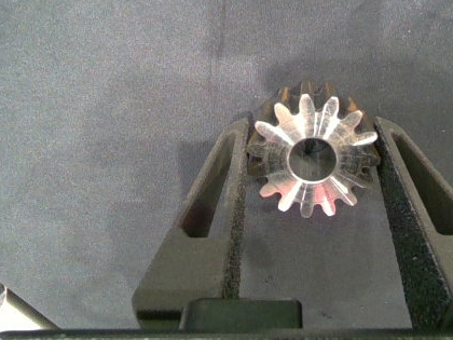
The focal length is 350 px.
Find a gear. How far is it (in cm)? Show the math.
Position in the image: (317, 158)
Endpoints: (260, 157), (370, 153)
Size in the image = √((370 − 260)² + (157 − 153)²) = 110 px
Physical size ≈ 3.5 cm
Depth = focal length × physical size / size in the image = 350 × 3.5 / 110 = 11.1 cm
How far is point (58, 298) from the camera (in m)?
0.18
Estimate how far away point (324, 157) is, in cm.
11.5
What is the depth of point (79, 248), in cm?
16.2
